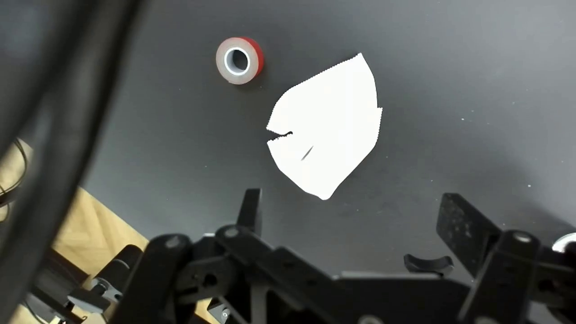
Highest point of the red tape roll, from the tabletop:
2.6 centimetres
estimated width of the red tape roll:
5.6 centimetres
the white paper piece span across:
17.3 centimetres
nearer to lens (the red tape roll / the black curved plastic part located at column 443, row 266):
the red tape roll
